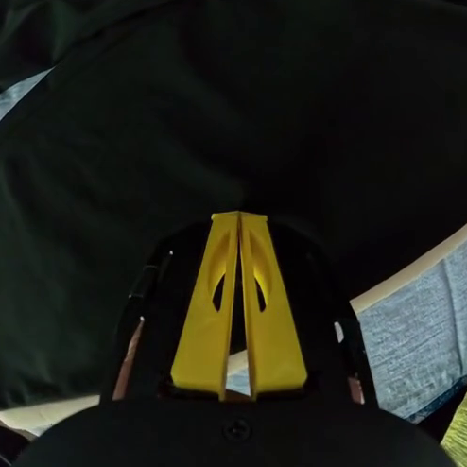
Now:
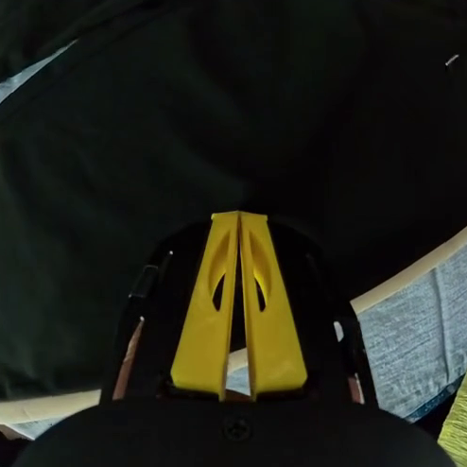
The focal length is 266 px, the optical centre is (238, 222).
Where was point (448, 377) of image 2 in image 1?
[462, 369]
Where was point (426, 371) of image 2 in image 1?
[439, 363]
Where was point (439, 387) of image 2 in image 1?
[452, 379]
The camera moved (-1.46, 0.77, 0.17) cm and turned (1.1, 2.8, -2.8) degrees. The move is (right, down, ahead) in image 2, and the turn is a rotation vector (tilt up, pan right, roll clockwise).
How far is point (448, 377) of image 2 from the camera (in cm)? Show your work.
In image 1: (462, 369)
Lens distortion: too large to triangulate
Depth ≈ 39.4 cm
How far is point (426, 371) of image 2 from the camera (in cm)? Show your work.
In image 1: (439, 363)
Lens distortion: too large to triangulate
Depth ≈ 39.5 cm
